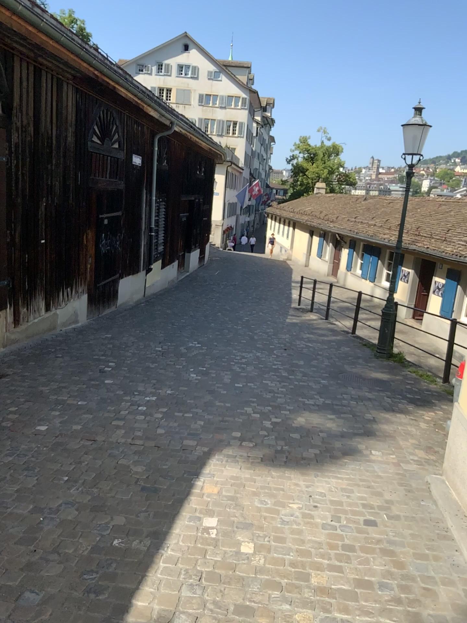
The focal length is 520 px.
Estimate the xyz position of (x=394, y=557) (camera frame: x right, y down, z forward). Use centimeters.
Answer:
(85, 131, 276)

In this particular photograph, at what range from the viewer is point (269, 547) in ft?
9.11

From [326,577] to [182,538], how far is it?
2.57 feet

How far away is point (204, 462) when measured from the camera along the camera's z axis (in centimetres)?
388

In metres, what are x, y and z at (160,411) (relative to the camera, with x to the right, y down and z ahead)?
(-0.71, 0.97, 4.99)

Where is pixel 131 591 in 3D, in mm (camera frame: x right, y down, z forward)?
(-470, 1283, 2371)

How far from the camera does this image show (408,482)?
3814 mm

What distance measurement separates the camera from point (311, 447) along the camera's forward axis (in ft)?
14.3

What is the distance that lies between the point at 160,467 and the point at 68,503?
2.53ft

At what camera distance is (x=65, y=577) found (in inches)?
96.0

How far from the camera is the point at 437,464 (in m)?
4.25

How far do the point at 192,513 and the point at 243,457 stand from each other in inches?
38.8

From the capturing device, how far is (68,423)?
448 centimetres

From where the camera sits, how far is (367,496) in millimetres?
3482

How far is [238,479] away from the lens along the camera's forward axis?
3611 mm
